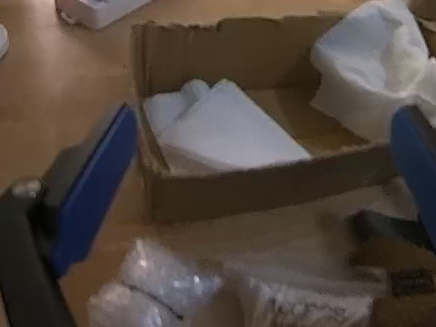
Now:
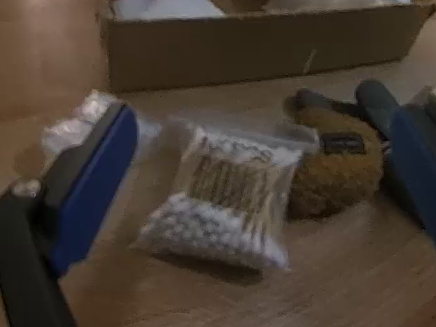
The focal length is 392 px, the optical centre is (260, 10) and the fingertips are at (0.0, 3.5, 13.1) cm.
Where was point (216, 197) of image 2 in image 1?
out of view
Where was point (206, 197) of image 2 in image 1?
out of view
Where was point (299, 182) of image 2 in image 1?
out of view
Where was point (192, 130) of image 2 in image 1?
[256, 289]
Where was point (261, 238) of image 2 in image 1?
out of view
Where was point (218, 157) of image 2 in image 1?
[290, 321]
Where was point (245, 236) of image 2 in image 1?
out of view
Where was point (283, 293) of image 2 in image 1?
out of view
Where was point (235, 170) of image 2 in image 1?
out of view
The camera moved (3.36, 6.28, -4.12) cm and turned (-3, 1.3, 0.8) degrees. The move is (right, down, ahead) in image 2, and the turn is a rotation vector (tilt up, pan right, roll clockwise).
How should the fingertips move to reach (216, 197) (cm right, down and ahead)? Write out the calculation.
In image 1: out of view, so can't triangulate
Depth by eye ≈ 17.0 cm
Right of the camera ≈ -2.0 cm
Down from the camera ≈ 8.9 cm
Offset = (right, down, depth) − fingertips = (-2.0, 8.9, 17.0) − (0.0, 3.5, 13.1) = (-2.0, 5.4, 3.9) cm
Between the fingers? no
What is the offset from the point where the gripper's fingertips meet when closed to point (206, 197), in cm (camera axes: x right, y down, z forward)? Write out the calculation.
In image 1: out of view, so can't triangulate
Depth by eye ≈ 16.9 cm
Right of the camera ≈ -2.5 cm
Down from the camera ≈ 8.9 cm
Offset = (right, down, depth) − fingertips = (-2.5, 8.9, 16.9) − (0.0, 3.5, 13.1) = (-2.5, 5.4, 3.8) cm
Between the fingers? no
